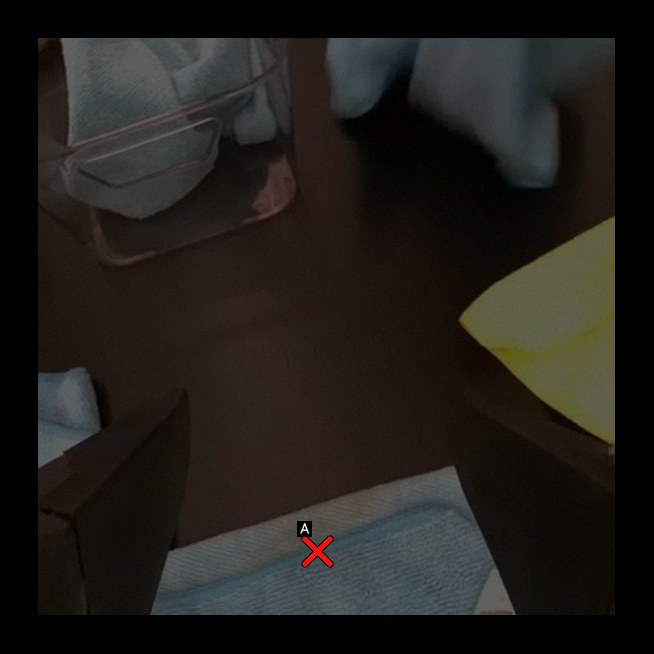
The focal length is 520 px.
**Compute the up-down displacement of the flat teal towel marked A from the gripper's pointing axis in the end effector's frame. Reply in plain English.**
In the eye-in-hand camera, the up/down gap between the gripper's aim and the flat teal towel marked A is 4.6 inches down.

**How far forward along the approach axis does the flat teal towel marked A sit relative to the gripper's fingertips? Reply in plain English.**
Along the gripper's pointing direction, the flat teal towel marked A lies ahead of the fingertips by 3.4 inches.

